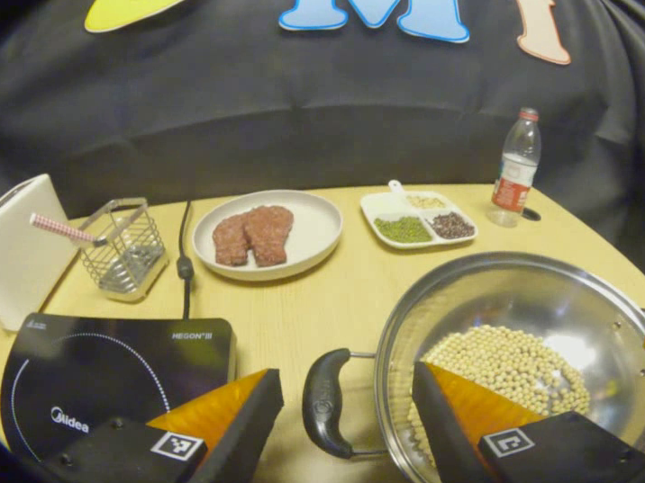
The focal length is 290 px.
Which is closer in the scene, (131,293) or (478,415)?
(478,415)

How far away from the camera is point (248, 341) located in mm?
250

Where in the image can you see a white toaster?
(11,256)

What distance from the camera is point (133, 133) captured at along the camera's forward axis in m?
0.396

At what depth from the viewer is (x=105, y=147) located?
0.401 metres

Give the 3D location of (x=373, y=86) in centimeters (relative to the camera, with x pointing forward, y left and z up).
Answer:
(39.8, -7.8, 28.5)

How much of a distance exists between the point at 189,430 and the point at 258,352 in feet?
0.542

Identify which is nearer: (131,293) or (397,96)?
(131,293)

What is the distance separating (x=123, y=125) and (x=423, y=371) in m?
0.572

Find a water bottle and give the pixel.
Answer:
[516, 171]

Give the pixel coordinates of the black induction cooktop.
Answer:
(105,370)

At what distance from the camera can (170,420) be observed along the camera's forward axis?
0.272ft

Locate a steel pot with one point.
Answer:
(529,293)

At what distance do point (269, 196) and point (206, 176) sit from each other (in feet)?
0.460

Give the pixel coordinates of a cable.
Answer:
(184, 261)

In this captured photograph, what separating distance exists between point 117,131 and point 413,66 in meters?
0.527

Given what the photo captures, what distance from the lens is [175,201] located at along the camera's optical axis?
1.684 ft

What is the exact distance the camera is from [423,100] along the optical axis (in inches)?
16.32

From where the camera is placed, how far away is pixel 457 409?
9.0 cm

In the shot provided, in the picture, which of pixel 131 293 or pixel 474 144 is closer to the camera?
pixel 131 293

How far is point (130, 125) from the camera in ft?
1.262

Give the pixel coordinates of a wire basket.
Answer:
[128, 247]

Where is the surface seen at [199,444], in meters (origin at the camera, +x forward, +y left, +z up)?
(0.066, 0.042, -0.076)
